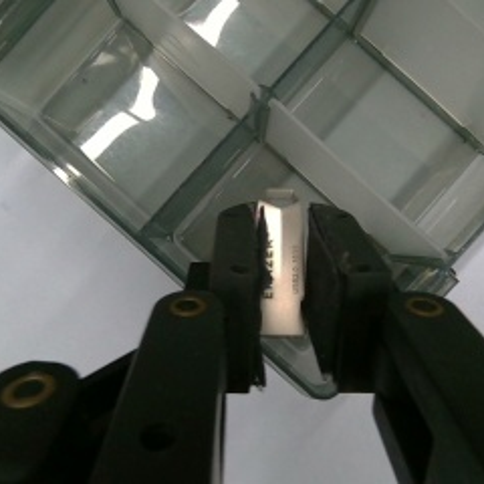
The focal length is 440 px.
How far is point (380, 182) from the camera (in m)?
0.152
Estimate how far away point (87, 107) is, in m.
0.149
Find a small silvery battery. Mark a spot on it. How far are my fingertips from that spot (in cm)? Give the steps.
Where the fingertips would meet: pixel (293, 267), depth ≈ 11.2 cm
Small silvery battery: pixel (285, 273), depth ≈ 9.7 cm
Ahead = object depth − fingertip depth = 9.7 − 11.2 = -1.5 cm
Right of the fingertips ≈ -0.3 cm
Down from the fingertips ≈ 0.0 cm
Straight-line distance = √(ahead² + right² + down²) = √((-1.5)² + (-0.3)² + 0.0²) = 1.5 cm
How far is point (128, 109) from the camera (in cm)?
15.0
